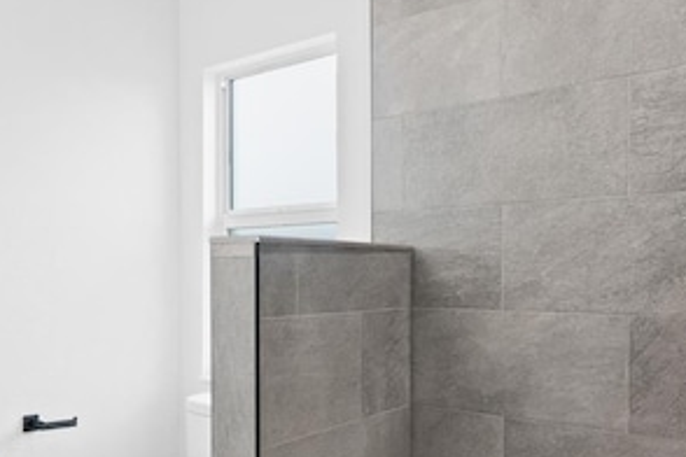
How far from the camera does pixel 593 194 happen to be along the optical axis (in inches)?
79.3

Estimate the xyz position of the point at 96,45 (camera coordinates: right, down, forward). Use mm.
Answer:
(-944, -701, 2573)

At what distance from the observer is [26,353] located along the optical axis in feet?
7.33

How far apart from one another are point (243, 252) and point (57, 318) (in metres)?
1.08

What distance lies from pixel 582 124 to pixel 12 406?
194 cm

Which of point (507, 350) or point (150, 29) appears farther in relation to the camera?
point (150, 29)

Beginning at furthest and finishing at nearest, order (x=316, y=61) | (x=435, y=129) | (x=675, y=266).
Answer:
(x=316, y=61), (x=435, y=129), (x=675, y=266)

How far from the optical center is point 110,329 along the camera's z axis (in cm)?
256

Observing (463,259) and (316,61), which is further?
(316,61)

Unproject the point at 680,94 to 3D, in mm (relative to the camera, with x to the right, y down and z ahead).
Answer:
(788, -317, 1925)

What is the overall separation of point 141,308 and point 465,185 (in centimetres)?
134

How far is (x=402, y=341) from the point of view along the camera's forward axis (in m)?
2.19

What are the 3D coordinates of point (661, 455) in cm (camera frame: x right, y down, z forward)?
(77, 58, 191)

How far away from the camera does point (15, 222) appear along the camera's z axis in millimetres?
2223

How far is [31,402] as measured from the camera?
2.24 m

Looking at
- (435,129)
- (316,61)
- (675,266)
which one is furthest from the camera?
(316,61)

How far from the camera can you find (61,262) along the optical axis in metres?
2.38

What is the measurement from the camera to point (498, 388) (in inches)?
83.6

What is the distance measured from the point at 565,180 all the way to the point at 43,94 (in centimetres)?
171

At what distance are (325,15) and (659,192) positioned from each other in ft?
4.05

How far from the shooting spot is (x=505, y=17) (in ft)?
7.11

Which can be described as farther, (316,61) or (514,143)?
(316,61)

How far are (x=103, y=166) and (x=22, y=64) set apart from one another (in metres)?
0.48
